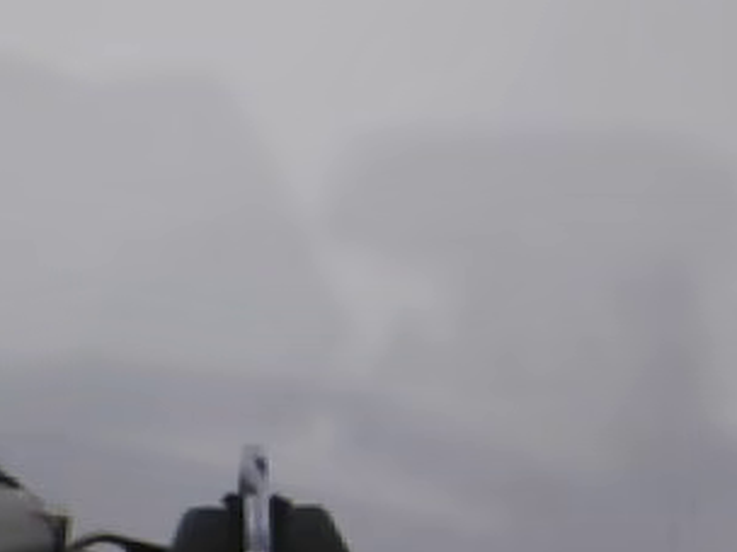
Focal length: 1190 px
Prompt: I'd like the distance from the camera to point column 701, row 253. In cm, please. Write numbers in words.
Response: Twenty-nine centimetres.

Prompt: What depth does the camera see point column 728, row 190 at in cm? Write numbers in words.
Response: Thirty centimetres.

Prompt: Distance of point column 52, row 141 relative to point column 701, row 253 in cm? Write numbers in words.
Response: Fifteen centimetres.

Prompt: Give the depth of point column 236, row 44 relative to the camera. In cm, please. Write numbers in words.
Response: Thirty-one centimetres.

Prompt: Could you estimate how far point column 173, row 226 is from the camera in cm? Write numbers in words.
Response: Twenty-seven centimetres.

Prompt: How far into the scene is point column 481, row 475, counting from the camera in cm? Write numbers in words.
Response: Twenty-four centimetres.

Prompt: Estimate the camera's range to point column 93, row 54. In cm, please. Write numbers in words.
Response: Thirty centimetres.

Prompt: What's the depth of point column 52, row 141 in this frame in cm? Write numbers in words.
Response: Twenty-eight centimetres.

